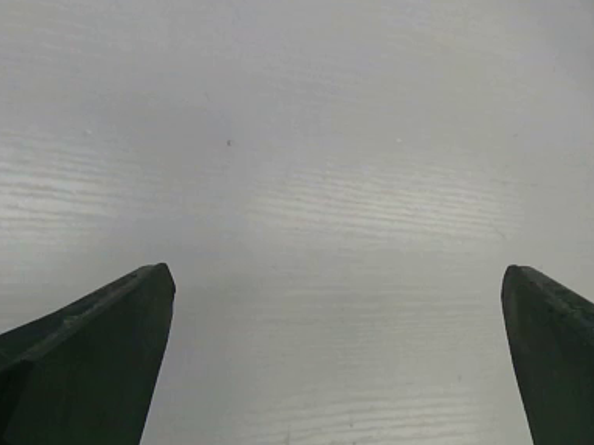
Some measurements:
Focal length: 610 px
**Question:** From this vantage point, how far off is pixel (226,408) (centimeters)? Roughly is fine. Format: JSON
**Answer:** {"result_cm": 26}

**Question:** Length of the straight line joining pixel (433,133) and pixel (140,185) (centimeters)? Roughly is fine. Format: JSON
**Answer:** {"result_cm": 14}

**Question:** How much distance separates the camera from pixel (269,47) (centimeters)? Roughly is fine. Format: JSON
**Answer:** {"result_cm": 27}

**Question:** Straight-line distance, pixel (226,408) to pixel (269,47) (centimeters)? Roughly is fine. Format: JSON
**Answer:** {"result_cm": 16}

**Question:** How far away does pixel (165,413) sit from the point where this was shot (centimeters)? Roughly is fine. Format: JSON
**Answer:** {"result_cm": 25}

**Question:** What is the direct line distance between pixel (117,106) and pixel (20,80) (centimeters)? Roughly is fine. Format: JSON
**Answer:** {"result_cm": 4}

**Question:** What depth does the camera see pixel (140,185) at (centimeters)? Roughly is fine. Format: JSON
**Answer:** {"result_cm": 25}

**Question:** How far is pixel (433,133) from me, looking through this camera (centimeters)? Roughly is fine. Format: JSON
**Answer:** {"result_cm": 29}

